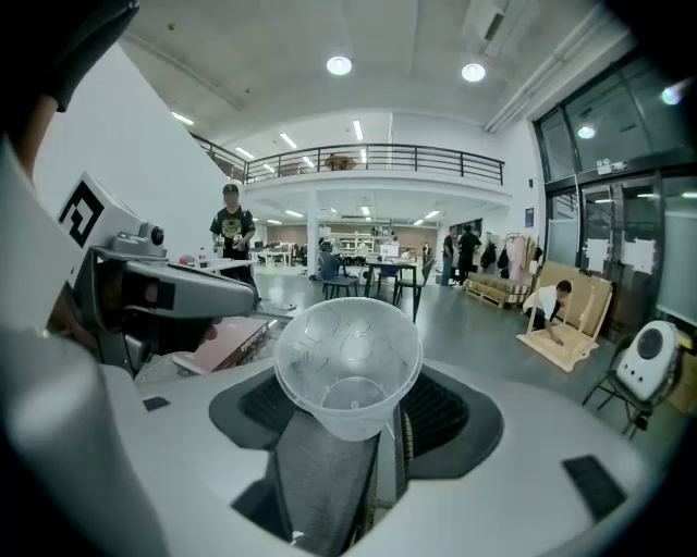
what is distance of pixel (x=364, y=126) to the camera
Approx. 4.69 m
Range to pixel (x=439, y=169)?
Approx. 3.52 m
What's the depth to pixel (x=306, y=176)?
Approx. 3.74 m
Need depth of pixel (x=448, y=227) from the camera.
Approx. 6.65 m
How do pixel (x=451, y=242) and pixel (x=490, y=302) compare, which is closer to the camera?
Pixel (x=490, y=302)
